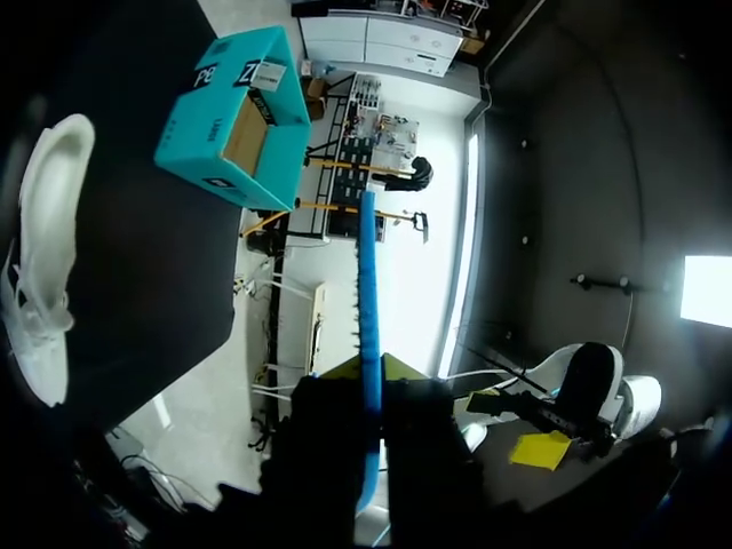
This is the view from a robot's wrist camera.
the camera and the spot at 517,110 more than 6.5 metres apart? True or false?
false
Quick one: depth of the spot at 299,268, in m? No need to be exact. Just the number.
3.1
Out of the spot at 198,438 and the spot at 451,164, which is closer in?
spot at 198,438
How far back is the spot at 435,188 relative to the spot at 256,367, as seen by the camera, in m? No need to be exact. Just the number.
0.5
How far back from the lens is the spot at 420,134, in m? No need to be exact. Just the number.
3.1
